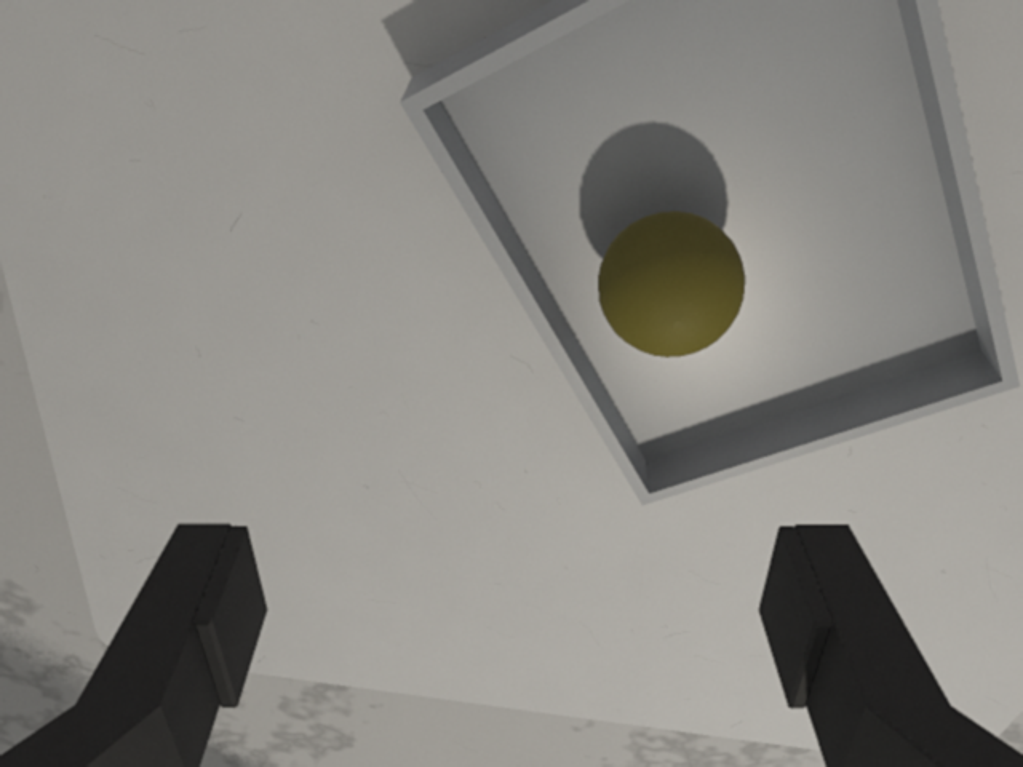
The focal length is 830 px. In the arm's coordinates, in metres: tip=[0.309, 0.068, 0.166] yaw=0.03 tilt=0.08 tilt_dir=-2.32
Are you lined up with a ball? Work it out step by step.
Ball: at (672, 283)
Going straight down, the gripper lands at: (540, 187)
Gap right in the image: about 0.035 m
Gap up in the image: about -0.008 m
Image right, in the arm's axes = (cos(yaw), sin(yaw)) = (cos(0.03), sin(0.03)) = (1.000, 0.030)
Image up, in the arm's axes = (-sin(yaw), cos(yaw)) = (-0.030, 1.000)
Move = gap right * image right + gap up * image up = 0.035 * (1.000, 0.030) + (-0.008) * (-0.030, 1.000) = (0.035, -0.007) m
Target = tip + move = (0.309, 0.068) + (0.035, -0.007) = (0.344, 0.061) m
Distance to move = sqrt(0.035^2 + (-0.007)^2) = 0.036 m
Lined up (within 0.02 m)? 0.036 >= 0.02, so no
